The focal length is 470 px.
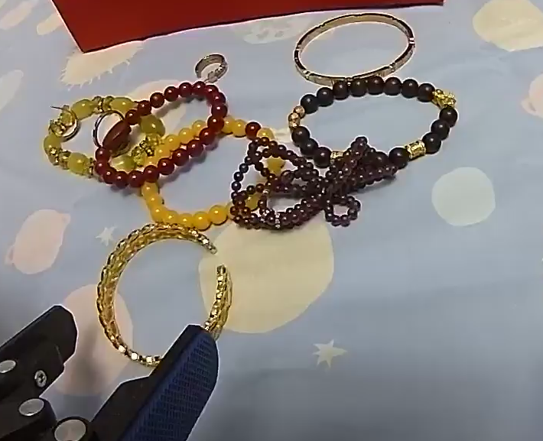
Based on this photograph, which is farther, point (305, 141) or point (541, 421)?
point (305, 141)

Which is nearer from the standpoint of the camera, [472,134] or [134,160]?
[472,134]

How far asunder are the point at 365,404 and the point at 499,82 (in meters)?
0.154

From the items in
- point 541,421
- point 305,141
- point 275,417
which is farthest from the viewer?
point 305,141

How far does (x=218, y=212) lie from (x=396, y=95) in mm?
95

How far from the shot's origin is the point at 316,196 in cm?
18.1

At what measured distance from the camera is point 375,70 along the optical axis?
0.213m

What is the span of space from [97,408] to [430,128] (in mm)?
178

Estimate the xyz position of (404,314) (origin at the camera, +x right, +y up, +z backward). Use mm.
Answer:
(44, -32, -153)

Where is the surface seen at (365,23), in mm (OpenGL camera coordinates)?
(47, 107, -238)

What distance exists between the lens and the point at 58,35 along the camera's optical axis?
32.5cm

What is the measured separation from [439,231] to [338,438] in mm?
82

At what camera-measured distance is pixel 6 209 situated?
237 mm

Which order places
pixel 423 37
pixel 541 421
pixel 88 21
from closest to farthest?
pixel 541 421
pixel 423 37
pixel 88 21

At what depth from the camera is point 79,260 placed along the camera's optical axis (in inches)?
8.02

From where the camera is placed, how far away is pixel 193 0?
253mm

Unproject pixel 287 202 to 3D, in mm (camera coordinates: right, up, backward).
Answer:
(6, 7, -189)

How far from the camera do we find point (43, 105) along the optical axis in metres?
0.277

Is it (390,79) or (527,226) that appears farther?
(390,79)

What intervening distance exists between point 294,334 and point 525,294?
8.1 cm

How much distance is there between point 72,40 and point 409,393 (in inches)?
12.54

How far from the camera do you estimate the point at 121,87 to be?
0.854 feet

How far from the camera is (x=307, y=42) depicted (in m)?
0.239
